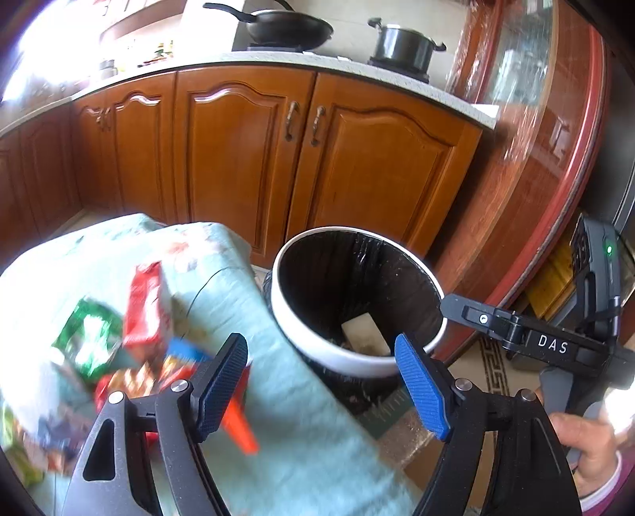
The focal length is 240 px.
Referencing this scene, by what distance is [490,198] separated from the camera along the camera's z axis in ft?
1.743

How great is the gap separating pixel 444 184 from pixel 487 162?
207mm

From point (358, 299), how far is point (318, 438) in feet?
0.699

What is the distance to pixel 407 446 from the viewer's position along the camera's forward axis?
0.351 metres

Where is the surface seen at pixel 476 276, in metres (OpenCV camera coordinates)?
(0.437, 0.014, 0.595)

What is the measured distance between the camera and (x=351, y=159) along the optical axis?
55.9 centimetres

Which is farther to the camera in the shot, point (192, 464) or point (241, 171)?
point (241, 171)

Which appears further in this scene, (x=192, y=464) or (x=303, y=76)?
(x=303, y=76)

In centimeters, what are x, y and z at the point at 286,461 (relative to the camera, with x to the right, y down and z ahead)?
(-2.5, 13.2, 13.3)

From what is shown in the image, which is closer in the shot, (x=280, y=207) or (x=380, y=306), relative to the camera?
(x=380, y=306)

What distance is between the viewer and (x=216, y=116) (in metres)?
0.537

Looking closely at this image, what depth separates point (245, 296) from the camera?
237mm

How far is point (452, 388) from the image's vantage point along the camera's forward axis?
0.231 feet

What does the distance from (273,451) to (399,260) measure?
0.803ft

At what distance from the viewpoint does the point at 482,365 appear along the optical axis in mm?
819

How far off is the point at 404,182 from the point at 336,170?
0.569ft

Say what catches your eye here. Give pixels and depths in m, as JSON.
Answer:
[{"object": "cloth-covered counter", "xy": [302, 417], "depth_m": 0.161}, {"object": "red carton", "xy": [145, 306], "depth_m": 0.153}]

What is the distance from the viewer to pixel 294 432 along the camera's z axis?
151mm
